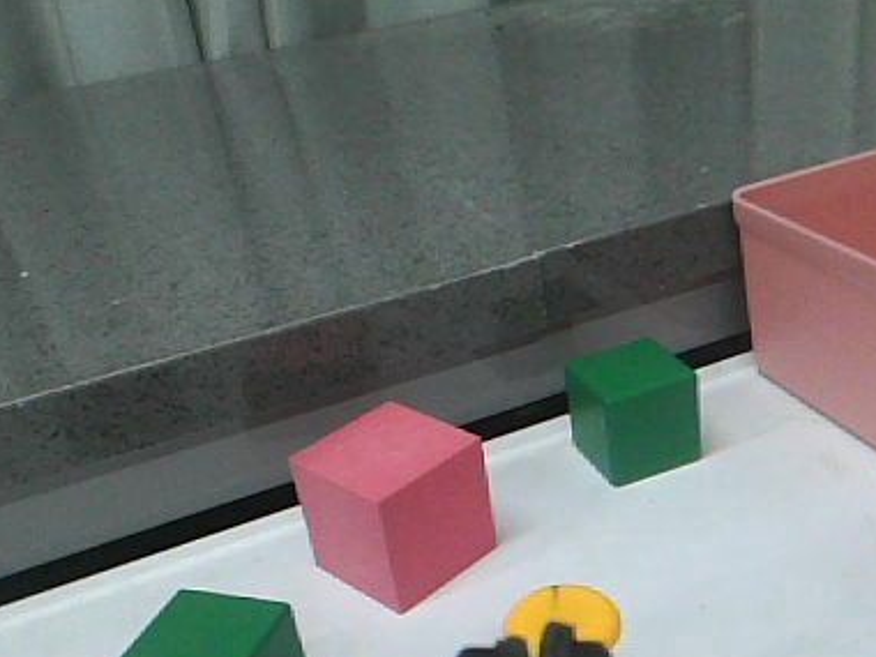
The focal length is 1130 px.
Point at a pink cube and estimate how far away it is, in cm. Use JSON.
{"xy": [393, 489], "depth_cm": 46.1}
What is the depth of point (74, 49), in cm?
101.9
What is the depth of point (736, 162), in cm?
63.4
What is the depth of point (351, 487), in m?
0.466
